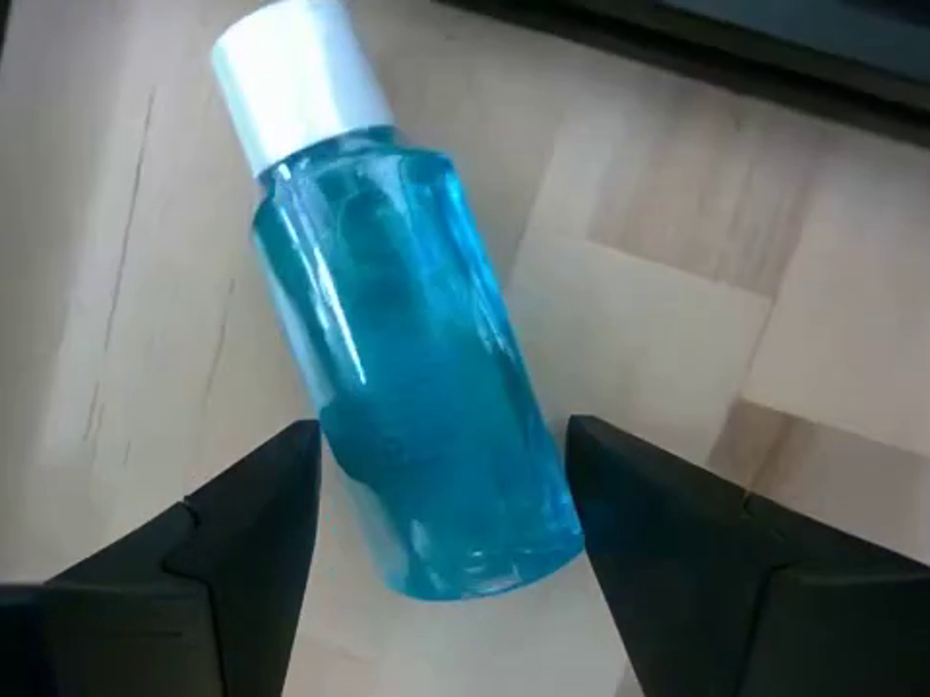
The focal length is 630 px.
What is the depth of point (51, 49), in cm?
10.8
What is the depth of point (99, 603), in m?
0.042
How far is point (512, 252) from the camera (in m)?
0.108
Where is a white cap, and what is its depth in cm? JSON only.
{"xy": [299, 82], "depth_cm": 8.9}
